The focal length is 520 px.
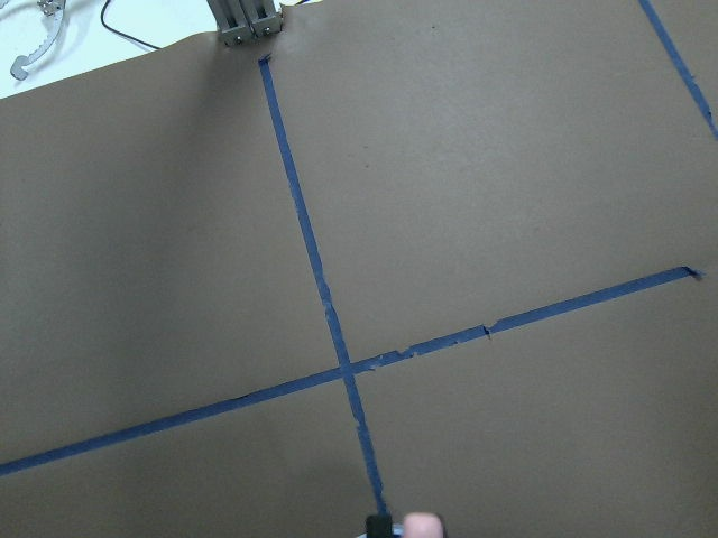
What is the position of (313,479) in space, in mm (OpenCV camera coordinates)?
(-39, 175, 429)

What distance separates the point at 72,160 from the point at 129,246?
12.5 cm

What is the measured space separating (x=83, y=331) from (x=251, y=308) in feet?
0.53

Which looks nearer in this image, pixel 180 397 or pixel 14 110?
pixel 180 397

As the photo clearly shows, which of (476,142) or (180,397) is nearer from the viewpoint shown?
(180,397)

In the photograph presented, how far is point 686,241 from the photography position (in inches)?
17.98

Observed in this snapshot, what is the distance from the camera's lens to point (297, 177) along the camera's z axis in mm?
515

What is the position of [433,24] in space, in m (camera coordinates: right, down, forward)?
(0.078, -0.260, 0.553)

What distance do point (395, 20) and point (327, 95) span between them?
0.12 meters

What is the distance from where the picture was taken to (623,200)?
474 mm

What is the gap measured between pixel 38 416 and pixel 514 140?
51.1 centimetres

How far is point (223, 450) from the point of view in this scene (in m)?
0.44

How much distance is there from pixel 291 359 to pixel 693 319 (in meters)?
0.34

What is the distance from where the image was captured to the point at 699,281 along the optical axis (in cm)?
44.5

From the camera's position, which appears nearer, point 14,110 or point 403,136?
point 403,136

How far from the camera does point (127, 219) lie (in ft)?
1.71

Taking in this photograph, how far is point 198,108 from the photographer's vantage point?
1.808 ft

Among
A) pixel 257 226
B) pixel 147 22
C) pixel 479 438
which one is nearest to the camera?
pixel 479 438

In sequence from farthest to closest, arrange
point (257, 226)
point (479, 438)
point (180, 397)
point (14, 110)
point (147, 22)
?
1. point (147, 22)
2. point (14, 110)
3. point (257, 226)
4. point (180, 397)
5. point (479, 438)

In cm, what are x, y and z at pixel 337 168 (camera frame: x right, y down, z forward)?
(-2.3, -9.8, 51.3)

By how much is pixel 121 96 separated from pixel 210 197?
0.17 metres

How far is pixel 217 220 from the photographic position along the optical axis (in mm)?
509

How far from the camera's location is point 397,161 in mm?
509
